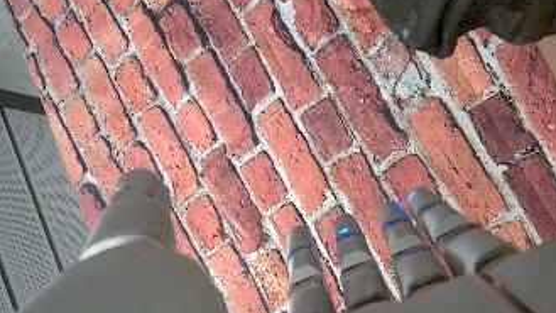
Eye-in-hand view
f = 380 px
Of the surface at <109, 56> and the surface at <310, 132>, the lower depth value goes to the surface at <310, 132>.
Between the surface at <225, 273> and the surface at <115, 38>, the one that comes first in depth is the surface at <225, 273>.
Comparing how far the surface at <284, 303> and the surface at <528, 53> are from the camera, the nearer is the surface at <528, 53>.
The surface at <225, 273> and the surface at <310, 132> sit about 27cm from each other.
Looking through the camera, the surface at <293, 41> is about 64cm away.
